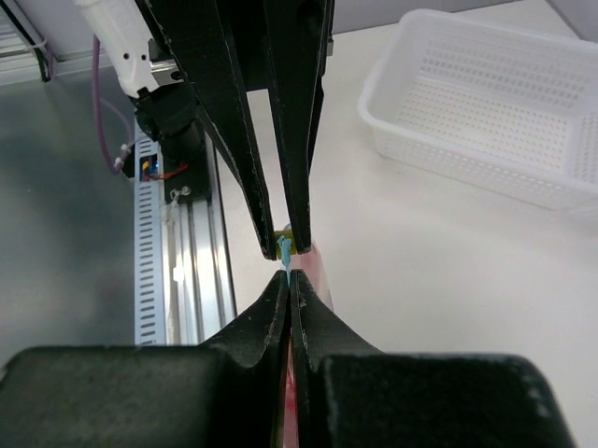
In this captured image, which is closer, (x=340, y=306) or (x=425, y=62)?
(x=340, y=306)

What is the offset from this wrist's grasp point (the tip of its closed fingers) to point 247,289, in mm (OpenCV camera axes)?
(-65, 63, 336)

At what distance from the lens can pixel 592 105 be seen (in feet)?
1.82

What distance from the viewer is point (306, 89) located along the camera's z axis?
4.36 inches

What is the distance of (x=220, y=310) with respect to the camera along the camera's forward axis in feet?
1.54

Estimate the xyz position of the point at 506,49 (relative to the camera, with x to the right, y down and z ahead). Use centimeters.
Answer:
(32.3, -27.7, 56.3)

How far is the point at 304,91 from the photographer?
0.11 meters

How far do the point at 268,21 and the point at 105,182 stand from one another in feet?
1.85

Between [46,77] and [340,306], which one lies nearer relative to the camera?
[340,306]

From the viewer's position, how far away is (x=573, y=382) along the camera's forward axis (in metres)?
0.41

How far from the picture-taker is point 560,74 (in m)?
0.56

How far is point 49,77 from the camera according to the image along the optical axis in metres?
0.70

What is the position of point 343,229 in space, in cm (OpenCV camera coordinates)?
(6.3, 0.3, 52.0)

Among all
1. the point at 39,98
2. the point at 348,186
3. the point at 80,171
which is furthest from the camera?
the point at 39,98

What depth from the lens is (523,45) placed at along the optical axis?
0.55 meters

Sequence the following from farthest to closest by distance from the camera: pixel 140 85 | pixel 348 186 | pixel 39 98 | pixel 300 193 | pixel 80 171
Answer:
pixel 39 98 → pixel 80 171 → pixel 348 186 → pixel 140 85 → pixel 300 193

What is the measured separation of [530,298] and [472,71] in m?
0.38

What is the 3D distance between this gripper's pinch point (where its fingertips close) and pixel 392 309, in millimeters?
347

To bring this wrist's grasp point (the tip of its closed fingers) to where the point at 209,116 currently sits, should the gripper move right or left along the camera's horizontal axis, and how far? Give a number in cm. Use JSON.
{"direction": "left", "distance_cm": 2.3}

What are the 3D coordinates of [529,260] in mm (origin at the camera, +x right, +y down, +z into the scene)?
(307, 45, 484)

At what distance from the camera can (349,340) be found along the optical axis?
82 millimetres

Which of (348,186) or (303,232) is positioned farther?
(348,186)

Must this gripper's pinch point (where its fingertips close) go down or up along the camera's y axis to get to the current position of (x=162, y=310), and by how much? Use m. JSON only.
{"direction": "down", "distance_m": 0.088}

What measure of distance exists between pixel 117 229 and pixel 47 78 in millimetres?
397

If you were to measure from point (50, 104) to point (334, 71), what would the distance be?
1.735ft

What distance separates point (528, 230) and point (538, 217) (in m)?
0.03

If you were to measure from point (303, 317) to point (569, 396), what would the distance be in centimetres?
46.5
